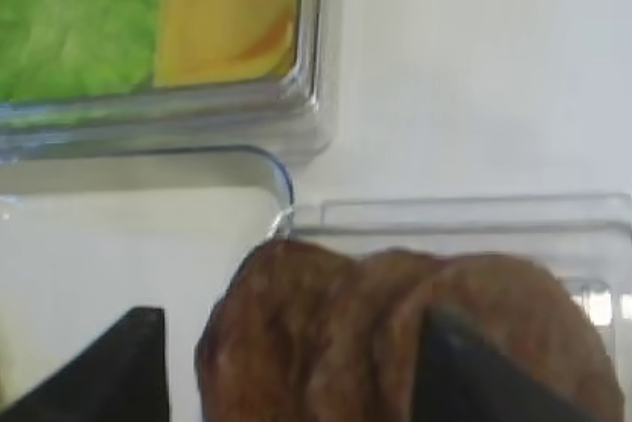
Operator: wrist view, fingers at the loose patties at pixel column 398, row 370, up or down? Tell me briefly.
Robot: Down, in the camera frame.
Operator: is the loose patties at pixel column 398, row 370 more right than the gripper fingers
Robot: yes
Operator: Along the approach axis only, how far from the fingertips to the loose patties at pixel column 398, row 370? Tell me briefly.
Robot: About 10.6 cm along the axis.
